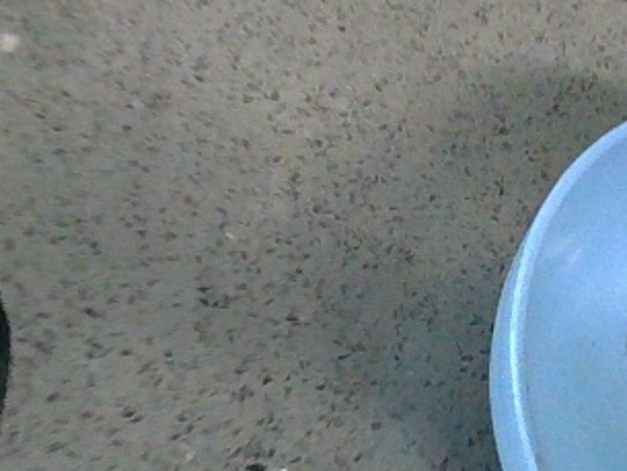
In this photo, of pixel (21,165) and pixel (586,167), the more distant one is pixel (21,165).
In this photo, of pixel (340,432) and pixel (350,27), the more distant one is pixel (350,27).
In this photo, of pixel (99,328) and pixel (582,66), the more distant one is pixel (582,66).
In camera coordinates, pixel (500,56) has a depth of 10.2 inches.
